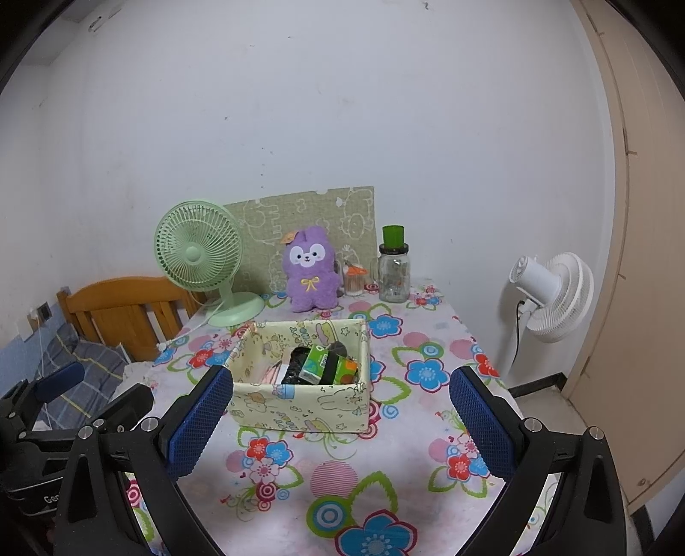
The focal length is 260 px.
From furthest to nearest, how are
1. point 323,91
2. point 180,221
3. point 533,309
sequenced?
point 533,309
point 323,91
point 180,221

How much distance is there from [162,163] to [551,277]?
1221 mm

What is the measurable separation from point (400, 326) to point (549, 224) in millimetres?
701

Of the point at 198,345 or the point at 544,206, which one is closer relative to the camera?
the point at 198,345

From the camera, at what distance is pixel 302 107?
57.4 centimetres

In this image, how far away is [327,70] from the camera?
1.724 feet

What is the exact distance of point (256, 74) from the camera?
518 mm

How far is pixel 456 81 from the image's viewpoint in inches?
20.58

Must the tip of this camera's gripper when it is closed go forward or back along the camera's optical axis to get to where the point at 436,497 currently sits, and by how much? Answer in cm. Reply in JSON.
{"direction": "forward", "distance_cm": 9.3}

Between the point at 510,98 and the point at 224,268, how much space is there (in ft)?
3.202

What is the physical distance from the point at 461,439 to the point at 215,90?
97.1cm

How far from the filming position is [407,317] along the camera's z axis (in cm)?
59.2

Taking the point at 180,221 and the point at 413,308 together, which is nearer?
the point at 180,221

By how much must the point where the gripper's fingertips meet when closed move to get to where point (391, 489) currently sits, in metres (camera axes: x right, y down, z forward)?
(0.059, 0.197, 0.115)

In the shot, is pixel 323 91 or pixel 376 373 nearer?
pixel 376 373

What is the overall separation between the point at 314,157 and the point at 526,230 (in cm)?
71.9

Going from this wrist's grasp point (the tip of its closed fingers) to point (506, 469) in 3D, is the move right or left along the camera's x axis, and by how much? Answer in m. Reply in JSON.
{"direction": "right", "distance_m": 0.050}

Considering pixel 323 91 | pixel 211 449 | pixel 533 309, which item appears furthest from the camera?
pixel 533 309

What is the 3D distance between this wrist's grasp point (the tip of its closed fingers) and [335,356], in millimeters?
258

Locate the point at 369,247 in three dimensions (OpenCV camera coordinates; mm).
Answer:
(83, -131, 746)

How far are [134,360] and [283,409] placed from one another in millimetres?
1017

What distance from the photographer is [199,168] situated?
2.073 feet

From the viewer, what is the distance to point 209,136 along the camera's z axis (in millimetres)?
591

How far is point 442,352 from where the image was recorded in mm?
465

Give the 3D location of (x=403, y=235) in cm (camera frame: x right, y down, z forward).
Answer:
(14.9, -13.6, 60.4)

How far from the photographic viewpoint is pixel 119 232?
2.263ft

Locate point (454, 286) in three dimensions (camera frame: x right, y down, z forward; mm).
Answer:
(368, -20, 797)
